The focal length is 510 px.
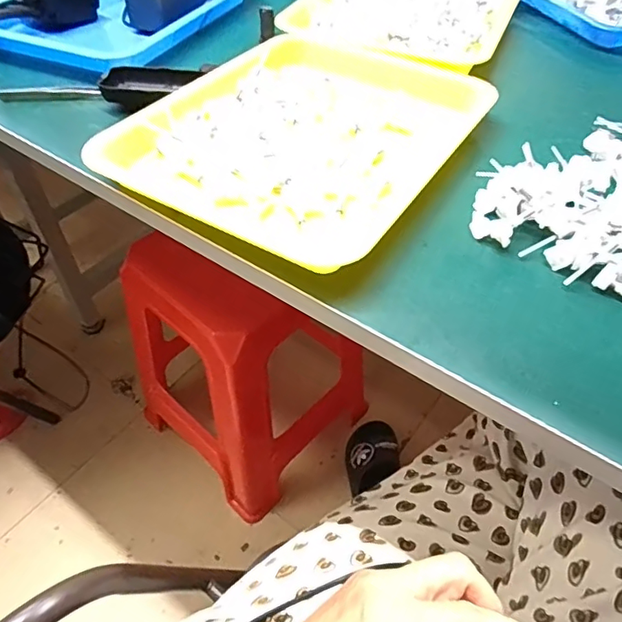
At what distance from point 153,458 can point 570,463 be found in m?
0.84

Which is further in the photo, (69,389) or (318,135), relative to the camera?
(69,389)

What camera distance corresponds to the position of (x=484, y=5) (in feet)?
2.18

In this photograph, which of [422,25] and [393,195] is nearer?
[393,195]

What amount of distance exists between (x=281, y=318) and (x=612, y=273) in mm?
408

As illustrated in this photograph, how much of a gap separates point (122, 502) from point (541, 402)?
3.016 ft

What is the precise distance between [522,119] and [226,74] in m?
0.30

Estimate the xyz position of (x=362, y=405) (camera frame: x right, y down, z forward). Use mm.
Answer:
(110, 204, 1101)

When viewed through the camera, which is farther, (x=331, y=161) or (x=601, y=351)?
(x=331, y=161)

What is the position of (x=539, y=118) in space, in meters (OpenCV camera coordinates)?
(0.232, -0.195, 0.519)

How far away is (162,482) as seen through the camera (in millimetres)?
1019

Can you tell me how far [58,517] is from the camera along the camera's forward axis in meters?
0.98

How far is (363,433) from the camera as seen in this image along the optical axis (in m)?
1.06

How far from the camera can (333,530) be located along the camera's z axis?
0.45 meters

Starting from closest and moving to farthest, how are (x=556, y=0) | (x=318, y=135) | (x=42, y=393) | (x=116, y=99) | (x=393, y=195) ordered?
(x=393, y=195) < (x=318, y=135) < (x=116, y=99) < (x=556, y=0) < (x=42, y=393)

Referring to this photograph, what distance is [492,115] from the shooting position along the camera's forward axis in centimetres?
51.8

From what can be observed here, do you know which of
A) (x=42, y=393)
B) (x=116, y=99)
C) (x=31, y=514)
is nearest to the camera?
(x=116, y=99)

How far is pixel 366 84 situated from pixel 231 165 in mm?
199

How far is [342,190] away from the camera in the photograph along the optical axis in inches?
16.51

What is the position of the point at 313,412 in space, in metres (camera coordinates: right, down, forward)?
(0.004, 0.186, 0.935)

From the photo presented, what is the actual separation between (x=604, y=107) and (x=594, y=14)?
0.817 feet

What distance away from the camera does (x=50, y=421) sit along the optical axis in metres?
1.11

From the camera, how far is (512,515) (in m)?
0.47
